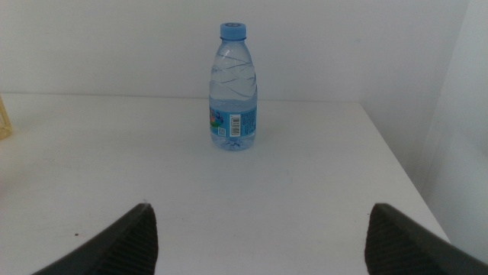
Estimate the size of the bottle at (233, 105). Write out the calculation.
Physical span ≈ 16.5 cm
Endpoints: (233, 23), (233, 150)
Span in the image = 150 − 23 = 127 px
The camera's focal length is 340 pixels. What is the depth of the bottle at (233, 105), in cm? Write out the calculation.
Distance = focal length × physical span / span in the image = 340 × 16.5 / 127 = 44.2 cm
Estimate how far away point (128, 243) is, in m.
0.094
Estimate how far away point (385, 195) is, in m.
0.400
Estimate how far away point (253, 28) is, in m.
0.575
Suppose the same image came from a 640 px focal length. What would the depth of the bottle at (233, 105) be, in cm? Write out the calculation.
Distance = focal length × physical span / span in the image = 640 × 16.5 / 127 = 83.1 cm
